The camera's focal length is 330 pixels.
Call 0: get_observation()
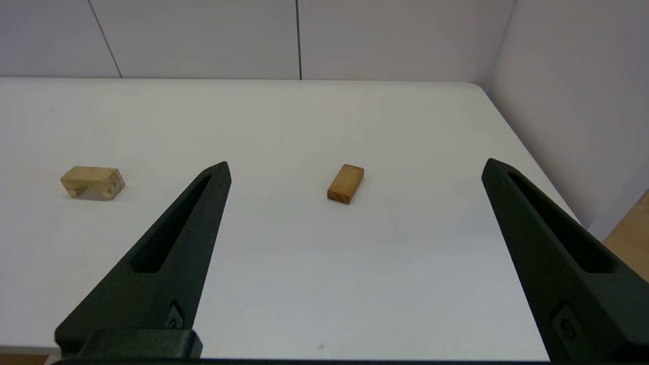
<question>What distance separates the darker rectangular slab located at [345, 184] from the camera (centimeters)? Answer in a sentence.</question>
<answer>I'd estimate 37.7 cm.</answer>
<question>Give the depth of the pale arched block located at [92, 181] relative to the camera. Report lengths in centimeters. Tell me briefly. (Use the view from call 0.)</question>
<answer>Maybe 37.0 cm.</answer>
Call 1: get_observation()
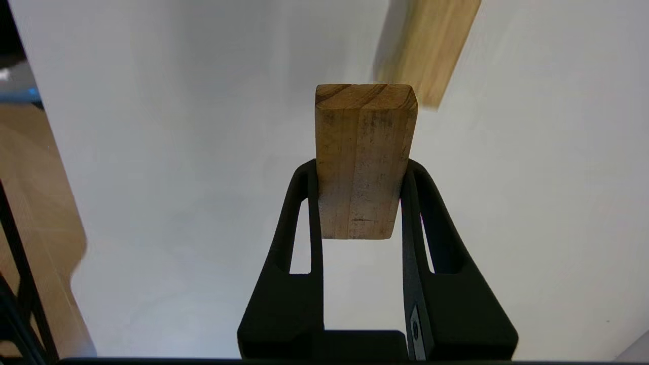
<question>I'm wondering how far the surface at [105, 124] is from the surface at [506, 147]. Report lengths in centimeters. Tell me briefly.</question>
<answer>31.1 cm</answer>
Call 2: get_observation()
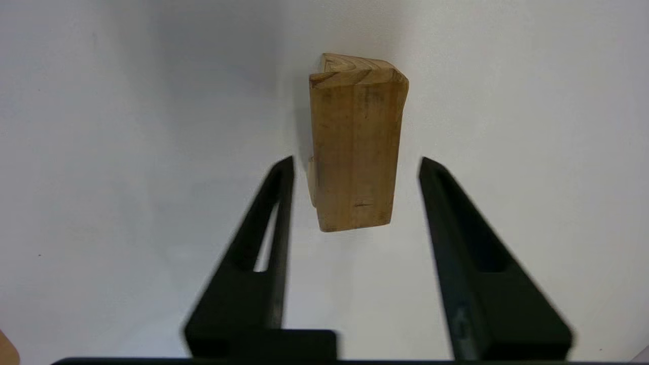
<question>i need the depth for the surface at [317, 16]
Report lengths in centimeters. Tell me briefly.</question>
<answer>Maybe 14.1 cm.</answer>
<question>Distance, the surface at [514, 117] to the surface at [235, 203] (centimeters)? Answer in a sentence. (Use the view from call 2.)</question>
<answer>I get 15.8 cm.</answer>
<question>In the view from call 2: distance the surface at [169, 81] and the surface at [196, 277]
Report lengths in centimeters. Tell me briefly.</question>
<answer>Around 11.9 cm, point to point.</answer>
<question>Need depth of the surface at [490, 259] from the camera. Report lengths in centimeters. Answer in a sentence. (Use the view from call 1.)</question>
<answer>That's 34.1 cm.</answer>
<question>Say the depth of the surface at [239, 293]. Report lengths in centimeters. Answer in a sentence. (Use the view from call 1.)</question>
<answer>It's roughly 32.3 cm from the lens.</answer>
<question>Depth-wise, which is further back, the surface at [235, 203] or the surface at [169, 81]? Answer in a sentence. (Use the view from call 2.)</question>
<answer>The surface at [235, 203] sits farther back.</answer>
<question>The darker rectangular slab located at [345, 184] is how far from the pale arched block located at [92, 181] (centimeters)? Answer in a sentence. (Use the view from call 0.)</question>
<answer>My estimate is 28.8 cm.</answer>
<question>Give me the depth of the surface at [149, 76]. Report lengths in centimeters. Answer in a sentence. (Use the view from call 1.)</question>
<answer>It's about 21.8 cm away.</answer>
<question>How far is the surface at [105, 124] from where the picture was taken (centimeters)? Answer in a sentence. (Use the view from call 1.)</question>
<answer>The camera is 23.0 cm from the surface at [105, 124].</answer>
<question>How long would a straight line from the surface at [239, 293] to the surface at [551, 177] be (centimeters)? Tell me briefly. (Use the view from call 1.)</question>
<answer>31.3 cm or so.</answer>
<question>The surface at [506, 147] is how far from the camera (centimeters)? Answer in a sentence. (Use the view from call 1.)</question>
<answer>I'd say 27.5 cm.</answer>
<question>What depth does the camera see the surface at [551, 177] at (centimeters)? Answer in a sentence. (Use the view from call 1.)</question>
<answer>I'd say 29.6 cm.</answer>
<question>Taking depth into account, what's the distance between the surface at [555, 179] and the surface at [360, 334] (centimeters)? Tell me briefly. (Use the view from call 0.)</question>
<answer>Estimated: 36.5 cm.</answer>
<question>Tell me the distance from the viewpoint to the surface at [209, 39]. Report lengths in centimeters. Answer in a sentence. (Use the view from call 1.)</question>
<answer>The depth is 21.2 cm.</answer>
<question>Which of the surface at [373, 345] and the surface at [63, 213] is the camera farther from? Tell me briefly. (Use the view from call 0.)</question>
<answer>Farther: the surface at [63, 213]</answer>
